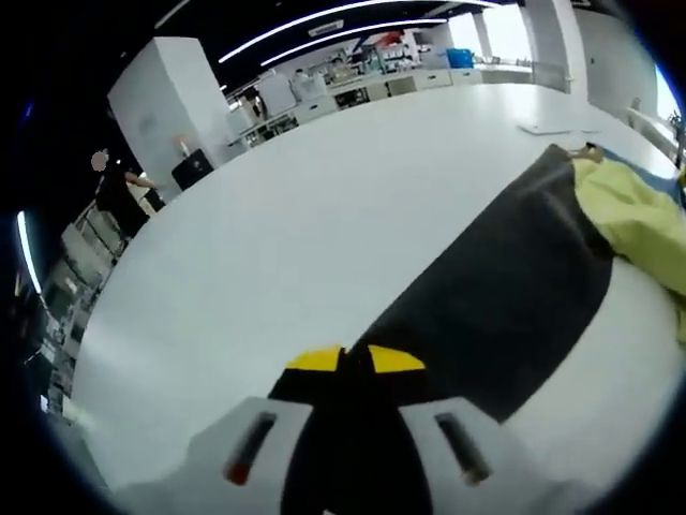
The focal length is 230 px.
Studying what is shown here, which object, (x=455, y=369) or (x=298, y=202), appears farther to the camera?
(x=298, y=202)

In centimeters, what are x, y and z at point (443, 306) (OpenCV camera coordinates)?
(5.9, 3.5, 13.5)

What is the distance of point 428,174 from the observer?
0.828ft

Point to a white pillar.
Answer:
[161,107]

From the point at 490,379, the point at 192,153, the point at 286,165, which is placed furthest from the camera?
the point at 192,153

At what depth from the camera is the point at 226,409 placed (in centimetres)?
12.7

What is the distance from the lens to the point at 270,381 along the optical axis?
13.8 centimetres

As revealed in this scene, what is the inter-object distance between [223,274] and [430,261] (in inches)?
9.27

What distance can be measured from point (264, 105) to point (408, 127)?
2.020 meters

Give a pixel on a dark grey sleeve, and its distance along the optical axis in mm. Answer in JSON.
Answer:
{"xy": [504, 290], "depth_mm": 124}

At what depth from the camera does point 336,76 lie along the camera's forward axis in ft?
13.346

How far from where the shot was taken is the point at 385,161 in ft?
1.009

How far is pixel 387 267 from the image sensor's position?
0.178 m

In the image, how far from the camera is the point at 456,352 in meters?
0.113

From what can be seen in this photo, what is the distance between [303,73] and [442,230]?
673.0 cm

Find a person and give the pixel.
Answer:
[118,193]

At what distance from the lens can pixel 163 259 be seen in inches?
15.03

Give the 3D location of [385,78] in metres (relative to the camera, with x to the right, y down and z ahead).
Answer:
(0.324, -1.695, 1.719)

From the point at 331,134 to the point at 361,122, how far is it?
85mm

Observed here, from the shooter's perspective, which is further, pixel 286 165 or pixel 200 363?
pixel 286 165
